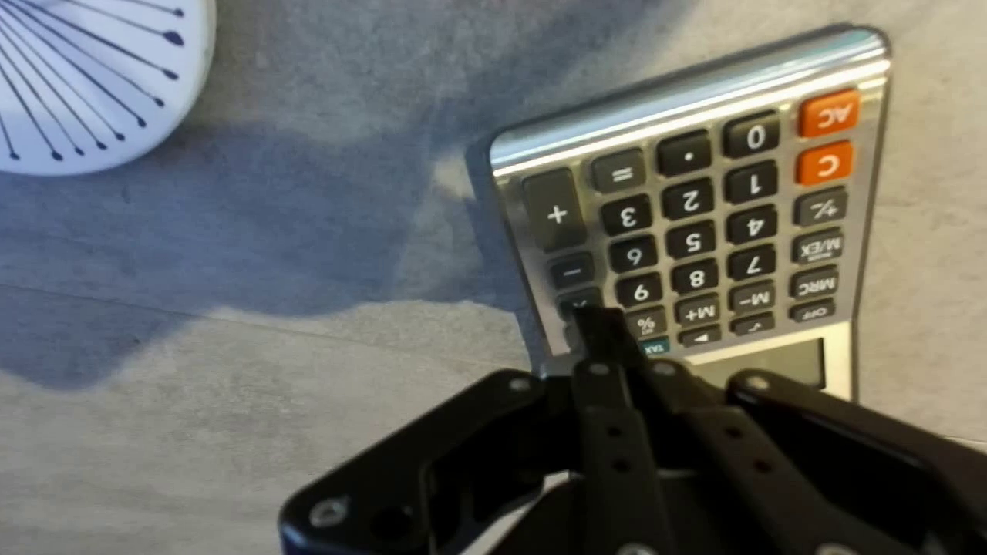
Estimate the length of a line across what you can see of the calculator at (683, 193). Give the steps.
True size ≈ 10.9 cm
Opposite edges: (492, 173), (871, 214)
Size in pixels = √((871 − 492)² + (214 − 173)²) = 381 px
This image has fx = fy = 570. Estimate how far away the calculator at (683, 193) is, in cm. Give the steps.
Depth = focal length × true size ÷ size in pixels = 570 × 10.9 ÷ 381 = 16.3 cm
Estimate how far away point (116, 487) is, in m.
0.26
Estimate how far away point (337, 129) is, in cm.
15.0
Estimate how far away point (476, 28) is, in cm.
13.5
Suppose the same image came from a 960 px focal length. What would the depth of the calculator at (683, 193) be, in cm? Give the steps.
Depth = focal length × true size ÷ size in pixels = 960 × 10.9 ÷ 381 = 27.5 cm
